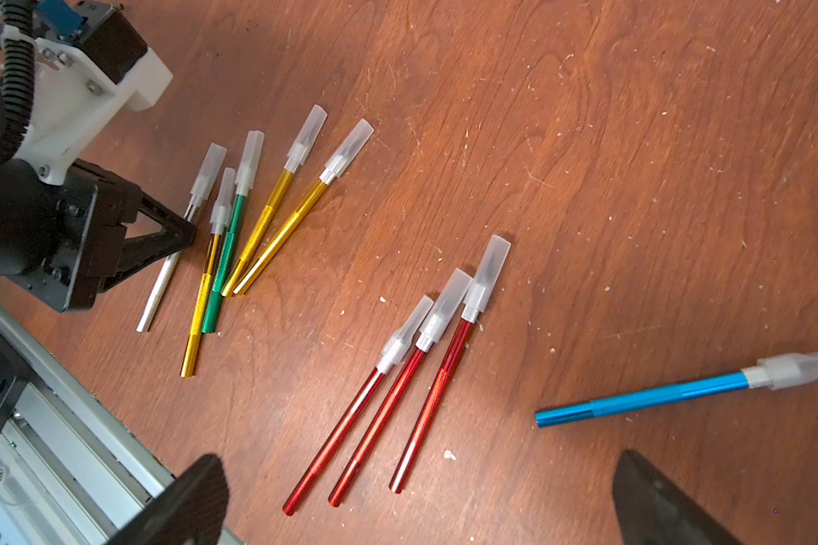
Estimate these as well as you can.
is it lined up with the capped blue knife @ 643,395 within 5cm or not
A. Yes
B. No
B
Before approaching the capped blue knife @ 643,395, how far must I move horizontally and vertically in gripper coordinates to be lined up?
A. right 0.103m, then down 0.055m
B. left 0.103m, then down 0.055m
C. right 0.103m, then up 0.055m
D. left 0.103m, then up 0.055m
A
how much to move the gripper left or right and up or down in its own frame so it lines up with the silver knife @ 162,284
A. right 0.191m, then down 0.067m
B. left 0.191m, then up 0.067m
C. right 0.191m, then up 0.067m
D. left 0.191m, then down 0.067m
D
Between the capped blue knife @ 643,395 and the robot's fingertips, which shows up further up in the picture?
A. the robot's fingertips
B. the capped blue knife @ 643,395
B
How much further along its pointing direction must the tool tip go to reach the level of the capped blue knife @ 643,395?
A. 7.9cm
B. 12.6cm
A
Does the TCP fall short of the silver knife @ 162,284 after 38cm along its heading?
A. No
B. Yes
A
